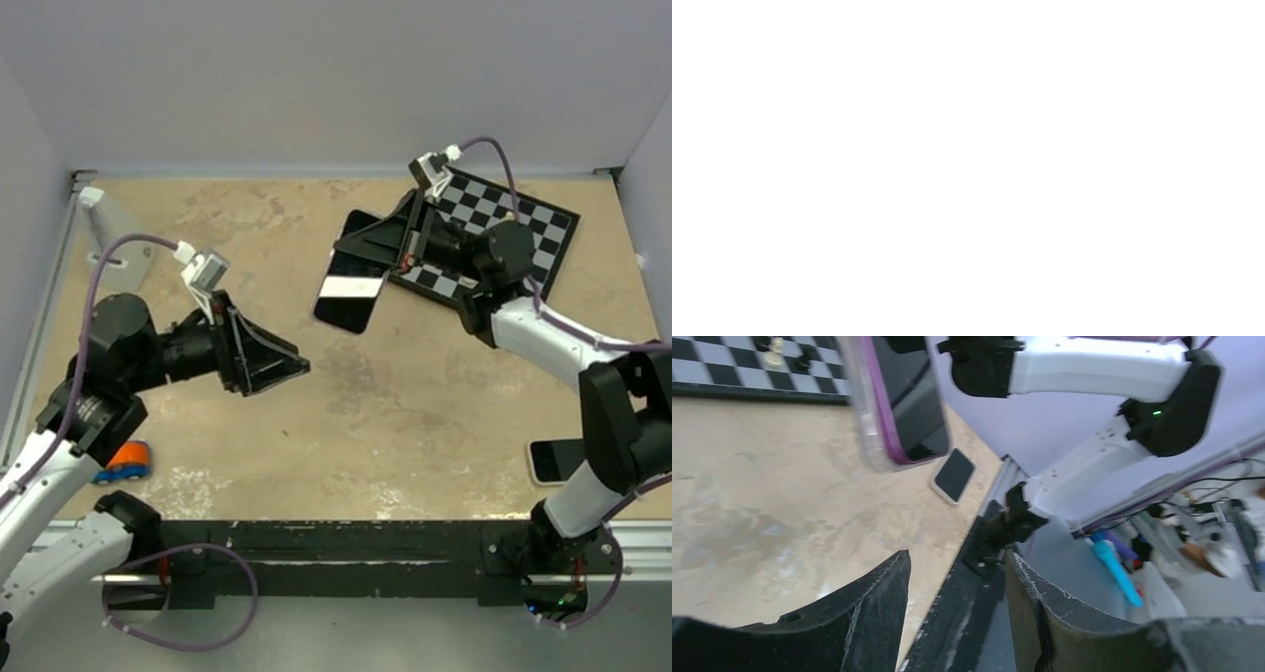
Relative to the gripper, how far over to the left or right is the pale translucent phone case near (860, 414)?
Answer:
4.3 cm to the left
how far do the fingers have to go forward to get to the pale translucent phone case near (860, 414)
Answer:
about 4.0 cm
